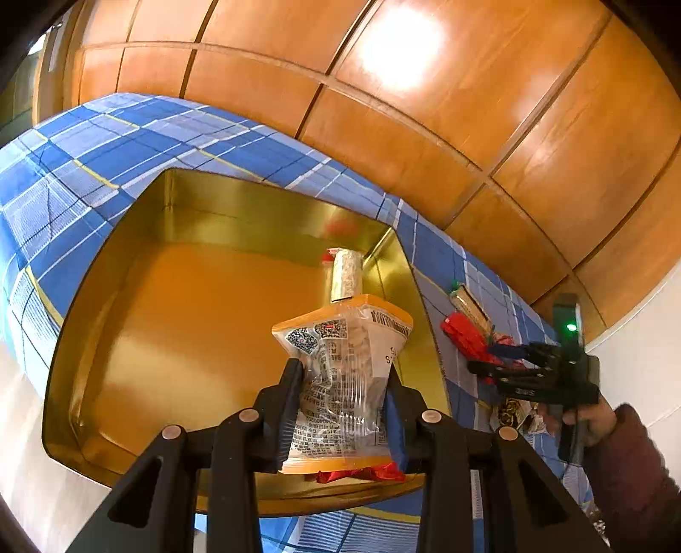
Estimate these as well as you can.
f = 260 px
the depth at the gold tray seen at 238,213 in mm? Digits only.
268
Okay, how far behind the spot at 500,473 does the spot at 210,211 sit in mm? Digits only.
209
Report the depth value at the spot at 529,203. In mm, please. Digits only.
442
